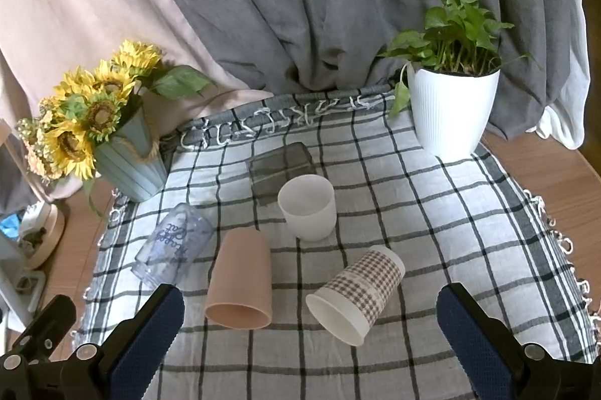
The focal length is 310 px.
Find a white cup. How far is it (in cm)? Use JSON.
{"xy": [308, 207], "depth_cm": 37.2}
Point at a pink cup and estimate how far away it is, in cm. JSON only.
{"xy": [241, 282], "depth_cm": 30.6}
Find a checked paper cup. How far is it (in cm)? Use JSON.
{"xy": [358, 294], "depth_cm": 27.4}
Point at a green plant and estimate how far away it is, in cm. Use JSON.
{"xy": [454, 114], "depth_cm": 38.1}
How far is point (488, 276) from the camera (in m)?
0.313
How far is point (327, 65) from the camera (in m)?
0.542
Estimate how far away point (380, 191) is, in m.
0.436
